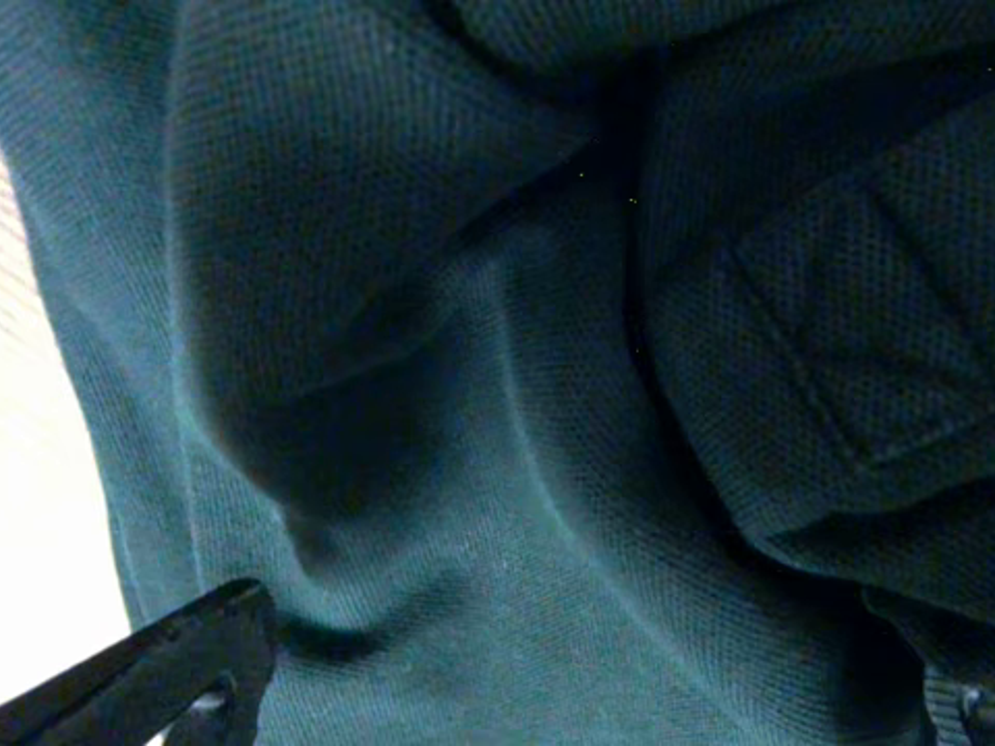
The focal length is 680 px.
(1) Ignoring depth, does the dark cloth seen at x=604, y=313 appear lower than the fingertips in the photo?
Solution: No
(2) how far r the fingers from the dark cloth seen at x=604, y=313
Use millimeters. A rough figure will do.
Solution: Roughly 43 mm
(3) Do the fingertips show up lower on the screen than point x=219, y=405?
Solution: Yes
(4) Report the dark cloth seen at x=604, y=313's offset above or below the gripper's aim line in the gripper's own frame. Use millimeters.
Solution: Up by 43 mm
